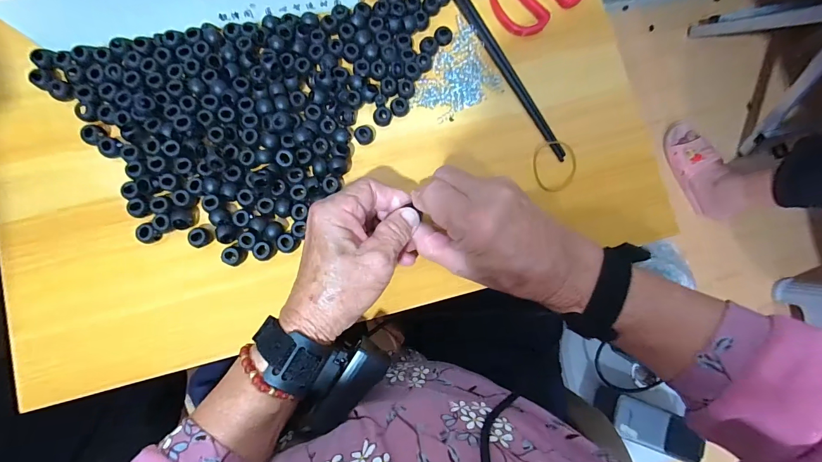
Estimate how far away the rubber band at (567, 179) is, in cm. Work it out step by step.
Edge pixels: (555, 140), (555, 192)
True size ≈ 5.0 cm
Size in the image = 192 - 140 = 52 px
Focal length ≈ 370 px
Depth = focal length × true size / size in the image = 370 × 5.0 / 52 = 35.6 cm
